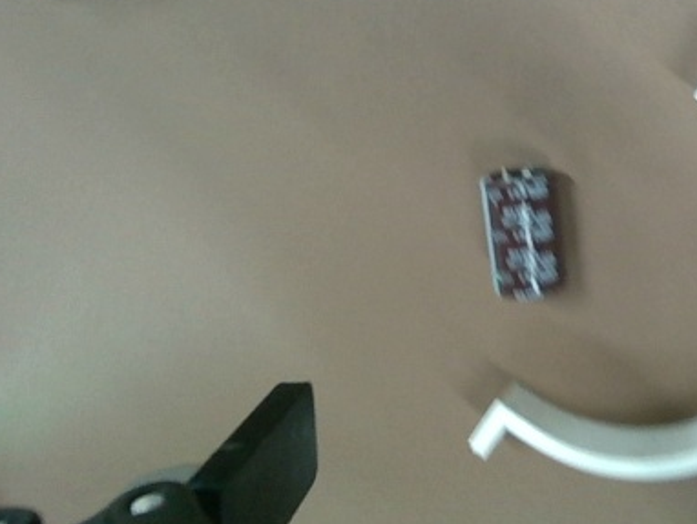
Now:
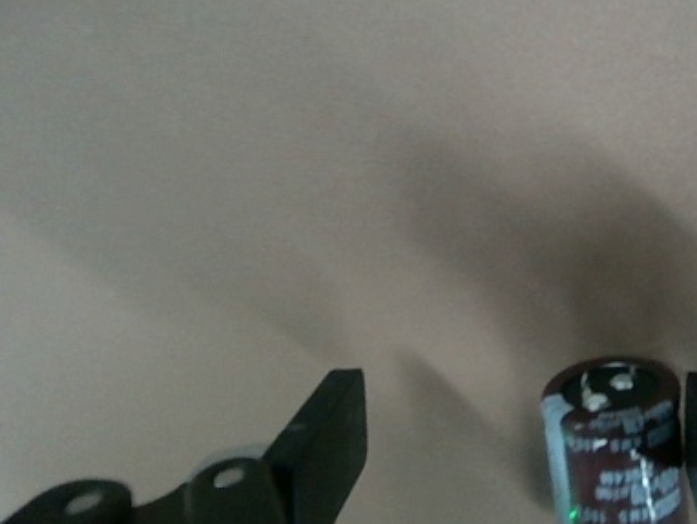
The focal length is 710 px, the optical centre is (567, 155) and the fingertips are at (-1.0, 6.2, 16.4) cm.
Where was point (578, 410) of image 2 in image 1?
[497, 182]
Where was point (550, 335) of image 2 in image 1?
[490, 149]
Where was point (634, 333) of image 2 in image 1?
[534, 147]
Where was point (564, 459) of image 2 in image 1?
[487, 207]
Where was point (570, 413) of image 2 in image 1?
[492, 183]
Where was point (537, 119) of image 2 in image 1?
[486, 29]
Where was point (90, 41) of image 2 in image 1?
out of view
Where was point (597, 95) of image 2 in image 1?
[517, 14]
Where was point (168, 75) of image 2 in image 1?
[295, 8]
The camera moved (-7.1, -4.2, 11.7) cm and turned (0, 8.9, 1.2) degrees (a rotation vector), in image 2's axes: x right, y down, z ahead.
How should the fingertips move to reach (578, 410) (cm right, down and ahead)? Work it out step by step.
Same point in image 1: (497, 182)
Lens distortion: small
With the camera's turn undone = (497, 182) rotated by (0, -8.9, -1.2) degrees = (384, 185)
Parallax in y = 185 - 410 = -225 px
Pixels from centre = 185 - 155 = 30 px
Depth = (focal length × move down - pixels from centre × move ahead) / parallax = (710 × (-4.2) - 30 × 11.7) / (-225) = (-2982 - 351) / (-225) = -3333 / (-225) = 14.8 cm
Right of the camera = (x - centre x) × depth / focal length = (578 - 567) × 14.8 / 710 = 0.2 cm
Down from the camera = (y - centre y) × depth / focal length = (410 - 155) × 14.8 / 710 = 5.3 cm
From the fingertips = (right, down, depth) - fingertips = (0.2, 5.3, 14.8) - (-1.0, 6.2, 16.4) = (1.2, -0.9, -1.6) cm
Is that point where the fingertips would close? maybe
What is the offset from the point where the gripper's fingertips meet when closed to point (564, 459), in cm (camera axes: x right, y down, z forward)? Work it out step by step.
Same point in image 1: (487, 207)
Lens distortion: small
With the camera's turn undone = (487, 207) rotated by (0, -8.9, -1.2) degrees = (374, 211)
Parallax in y = 211 - 459 = -248 px
Pixels from centre = 211 - 155 = 56 px
Depth = (focal length × move down - pixels from centre × move ahead) / parallax = (710 × (-4.2) - 56 × 11.7) / (-248) = (-2982 - 655.2) / (-248) = -3637.2 / (-248) = 14.7 cm
Right of the camera = (x - centre x) × depth / focal length = (564 - 567) × 14.7 / 710 = -0.1 cm
Down from the camera = (y - centre y) × depth / focal length = (459 - 155) × 14.7 / 710 = 6.3 cm
From the fingertips = (right, down, depth) - fingertips = (-0.1, 6.3, 14.7) - (-1.0, 6.2, 16.4) = (0.9, 0.1, -1.7) cm
Is that point where the fingertips would close? yes
